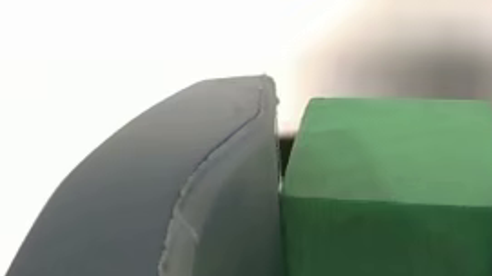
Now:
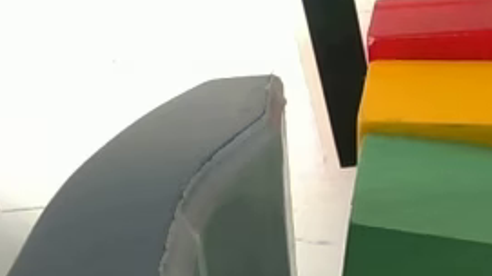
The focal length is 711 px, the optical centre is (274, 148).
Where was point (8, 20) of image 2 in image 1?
out of view
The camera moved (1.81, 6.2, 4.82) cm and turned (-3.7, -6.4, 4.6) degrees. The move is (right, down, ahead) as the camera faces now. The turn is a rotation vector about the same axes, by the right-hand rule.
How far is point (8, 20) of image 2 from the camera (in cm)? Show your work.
Same point in image 1: out of view, so can't triangulate
Estimated depth ≈ 27.5 cm
